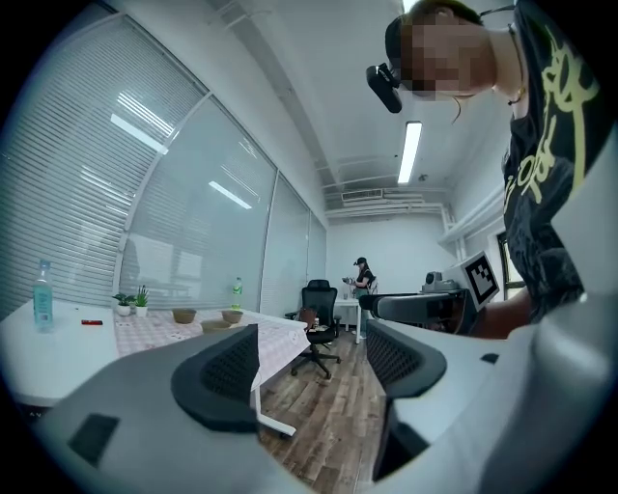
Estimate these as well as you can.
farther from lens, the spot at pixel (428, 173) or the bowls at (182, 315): The spot at pixel (428, 173)
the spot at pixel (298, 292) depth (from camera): 7 feet
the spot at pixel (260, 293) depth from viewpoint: 4 feet
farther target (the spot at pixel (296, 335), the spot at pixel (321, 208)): The spot at pixel (321, 208)
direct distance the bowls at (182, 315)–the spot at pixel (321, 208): 10 feet
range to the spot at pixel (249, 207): 4 feet
